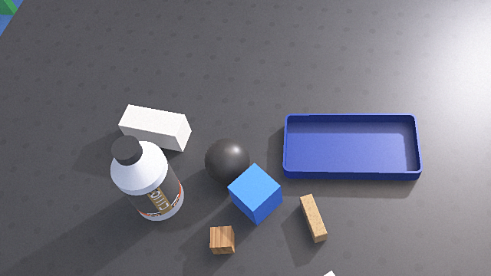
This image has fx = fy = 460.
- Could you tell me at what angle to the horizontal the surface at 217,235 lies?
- 0°
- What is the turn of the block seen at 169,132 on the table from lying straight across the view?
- 17°
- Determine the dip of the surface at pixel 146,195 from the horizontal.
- 90°
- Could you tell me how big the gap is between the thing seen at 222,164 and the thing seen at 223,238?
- 5.6 cm
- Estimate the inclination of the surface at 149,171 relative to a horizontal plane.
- 55°
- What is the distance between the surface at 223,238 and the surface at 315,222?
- 10.7 cm
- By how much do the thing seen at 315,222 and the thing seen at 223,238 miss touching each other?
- 8.6 cm
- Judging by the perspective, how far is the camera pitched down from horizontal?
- 58°
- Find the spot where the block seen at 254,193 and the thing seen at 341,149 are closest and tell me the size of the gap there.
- 2.6 cm
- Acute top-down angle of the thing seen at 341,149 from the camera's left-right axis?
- 5°
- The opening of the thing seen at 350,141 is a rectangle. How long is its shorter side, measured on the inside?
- 8.0 cm
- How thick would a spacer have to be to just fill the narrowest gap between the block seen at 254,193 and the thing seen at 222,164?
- 0.6 cm
